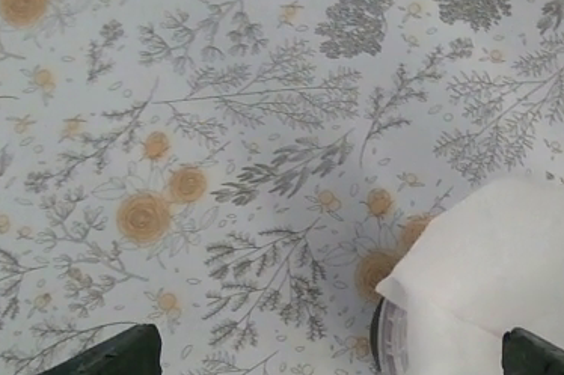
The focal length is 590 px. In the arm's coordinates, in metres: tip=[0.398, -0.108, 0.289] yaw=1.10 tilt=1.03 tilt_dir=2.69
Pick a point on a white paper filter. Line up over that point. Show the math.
White paper filter: at (563, 264)
Where the gripper would land: (341, 352)
Gap right in the picture ≈ 0.079 m
Gap up in the picture ≈ 0.029 m
Picture right, in the arm's axes = (cos(yaw), sin(yaw)) = (cos(1.10), sin(1.10)) = (0.454, 0.891)
Picture up, in the arm's axes = (-sin(yaw), cos(yaw)) = (-0.891, 0.454)
Move = gap right * picture right + gap up * picture up = 0.079 * (0.454, 0.891) + 0.029 * (-0.891, 0.454) = (0.010, 0.084) m
New position = tip + move = (0.398, -0.108) + (0.010, 0.084) = (0.408, -0.024) m
Length of the move = sqrt(0.010^2 + 0.084^2) = 0.085 m
Lined up before the move (within 0.02 m)? 0.085 >= 0.02, so no
